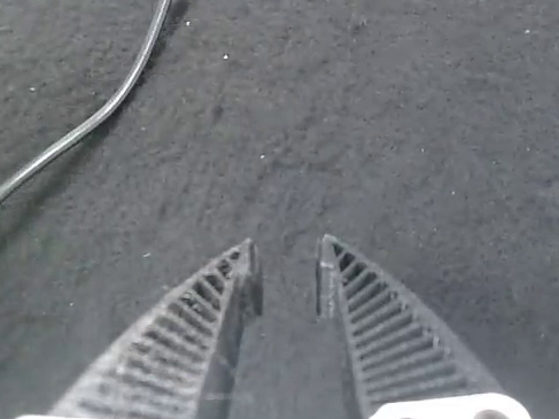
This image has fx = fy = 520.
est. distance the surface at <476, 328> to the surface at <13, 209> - 0.164 metres
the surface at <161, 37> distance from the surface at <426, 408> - 0.176 metres
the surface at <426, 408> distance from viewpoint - 0.081 metres
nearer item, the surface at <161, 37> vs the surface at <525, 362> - the surface at <525, 362>
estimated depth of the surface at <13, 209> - 0.190 metres
